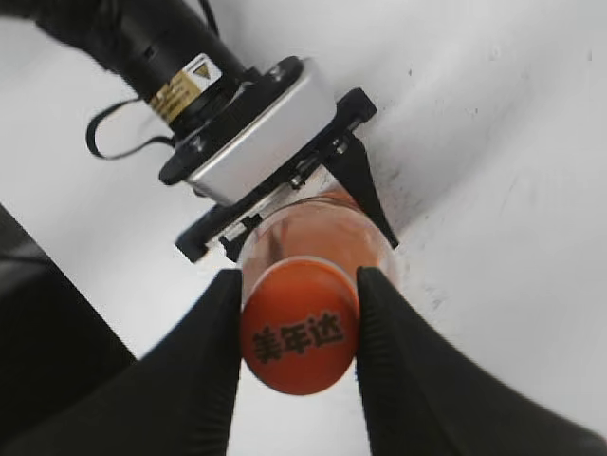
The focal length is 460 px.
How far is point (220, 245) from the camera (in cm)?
35.1
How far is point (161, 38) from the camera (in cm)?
22.3
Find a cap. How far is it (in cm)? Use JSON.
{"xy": [298, 338], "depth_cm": 9.9}
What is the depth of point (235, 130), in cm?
17.8
